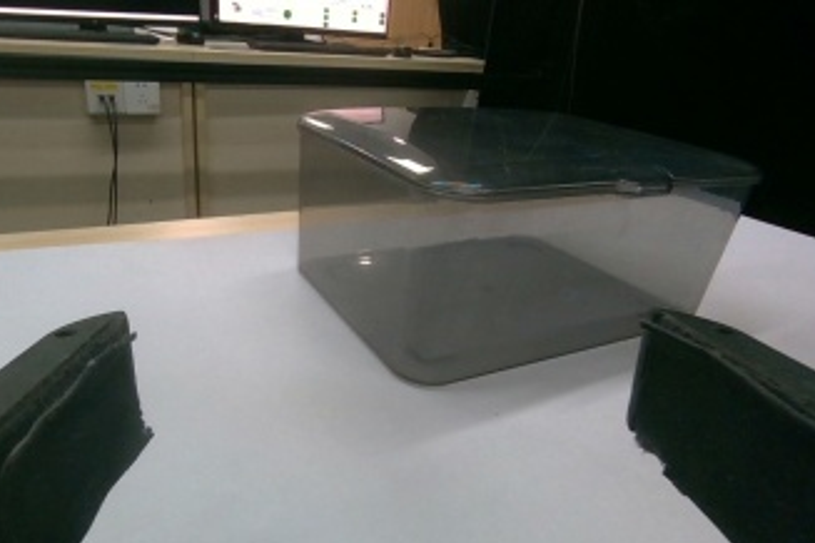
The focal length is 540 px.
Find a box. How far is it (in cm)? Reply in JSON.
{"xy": [497, 250], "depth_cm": 24.1}
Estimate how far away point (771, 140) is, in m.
1.10
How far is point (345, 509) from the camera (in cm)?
19.9
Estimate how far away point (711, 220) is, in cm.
29.9
